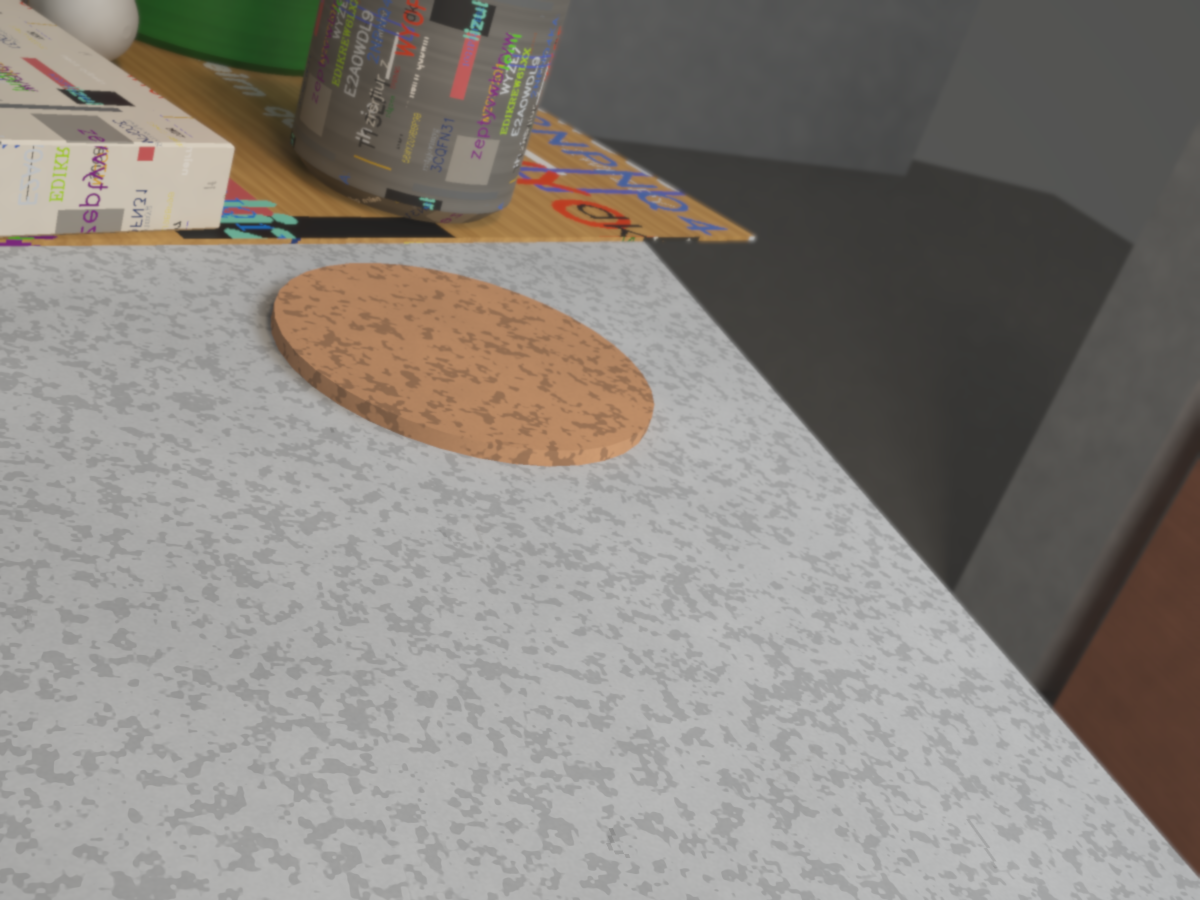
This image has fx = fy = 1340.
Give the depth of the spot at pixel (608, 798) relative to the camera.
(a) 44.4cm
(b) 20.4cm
b

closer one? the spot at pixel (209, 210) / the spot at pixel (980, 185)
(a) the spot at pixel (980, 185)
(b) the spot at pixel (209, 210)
b

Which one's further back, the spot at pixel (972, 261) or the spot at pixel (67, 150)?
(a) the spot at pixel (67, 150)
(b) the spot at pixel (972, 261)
b

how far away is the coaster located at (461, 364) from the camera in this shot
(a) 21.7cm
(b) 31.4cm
b

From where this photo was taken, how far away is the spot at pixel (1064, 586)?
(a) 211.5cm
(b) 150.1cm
a

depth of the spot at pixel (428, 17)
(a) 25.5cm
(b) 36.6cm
b

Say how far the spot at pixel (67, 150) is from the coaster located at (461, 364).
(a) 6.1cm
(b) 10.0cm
b

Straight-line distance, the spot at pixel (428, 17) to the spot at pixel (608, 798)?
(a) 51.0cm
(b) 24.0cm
b

